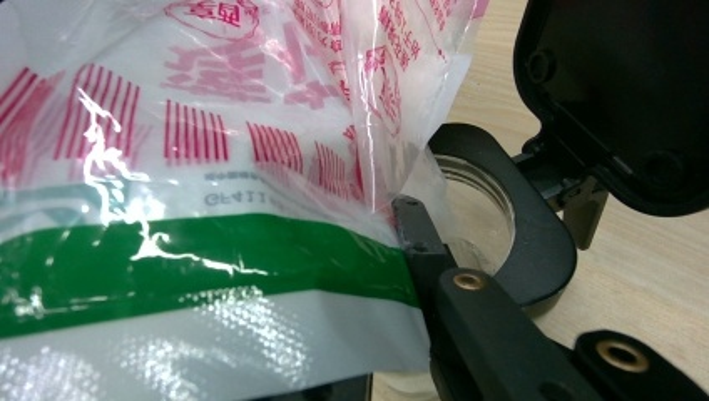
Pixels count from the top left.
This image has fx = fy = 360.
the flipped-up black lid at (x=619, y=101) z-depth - 93 mm
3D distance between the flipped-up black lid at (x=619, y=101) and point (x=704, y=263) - 125 mm
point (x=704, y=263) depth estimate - 162 mm
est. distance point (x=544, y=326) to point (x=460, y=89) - 176 mm
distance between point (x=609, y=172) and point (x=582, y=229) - 54 mm
